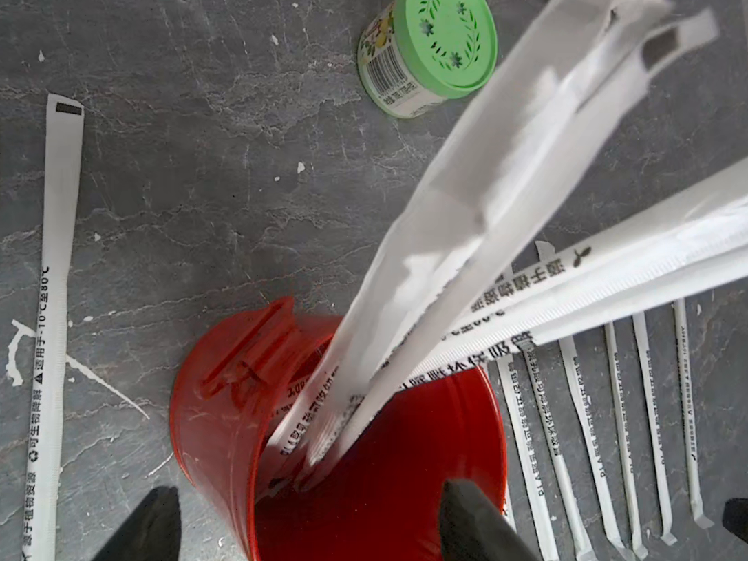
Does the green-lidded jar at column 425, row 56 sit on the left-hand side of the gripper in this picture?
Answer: No
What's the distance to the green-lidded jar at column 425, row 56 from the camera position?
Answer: About 0.246 meters
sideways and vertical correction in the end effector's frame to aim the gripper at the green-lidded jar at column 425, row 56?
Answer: 0.060 meters right; 0.065 meters up
